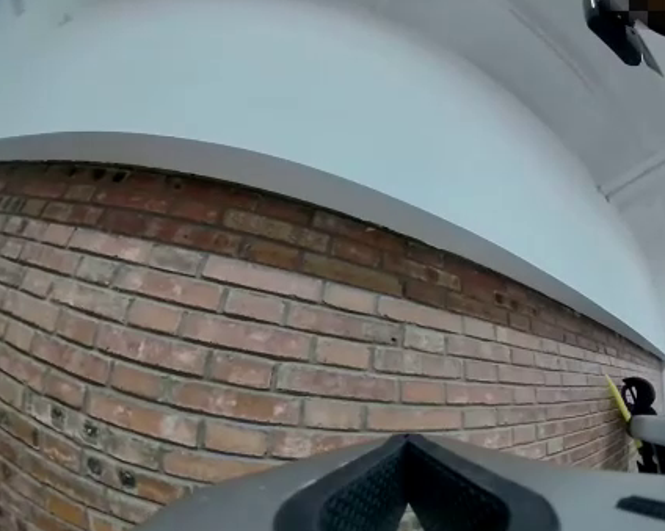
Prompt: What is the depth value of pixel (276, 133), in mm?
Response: Close to 459 mm.

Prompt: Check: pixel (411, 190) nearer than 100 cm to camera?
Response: Yes.

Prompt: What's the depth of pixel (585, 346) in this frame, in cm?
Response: Its depth is about 59 cm.

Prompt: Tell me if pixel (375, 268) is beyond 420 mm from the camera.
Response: Yes.

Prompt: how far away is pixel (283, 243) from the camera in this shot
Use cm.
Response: It's about 52 cm away.

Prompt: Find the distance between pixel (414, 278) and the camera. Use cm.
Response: Estimated at 55 cm.

